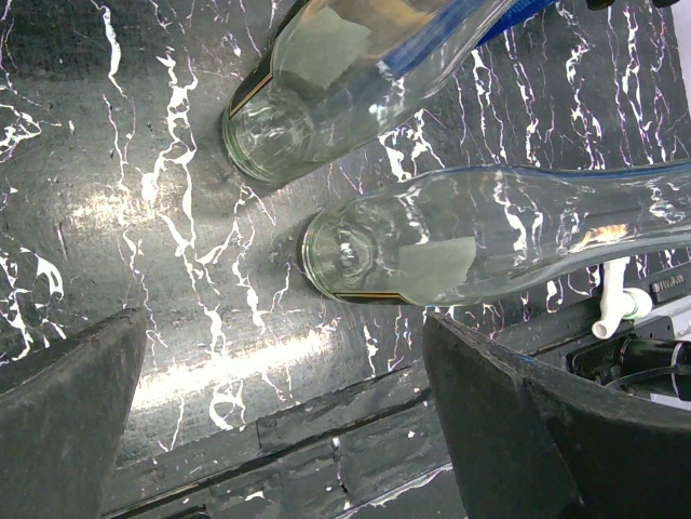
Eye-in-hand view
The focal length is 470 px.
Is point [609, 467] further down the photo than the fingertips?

Yes.

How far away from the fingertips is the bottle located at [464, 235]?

5.0 in.

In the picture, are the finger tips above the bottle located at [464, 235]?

No.

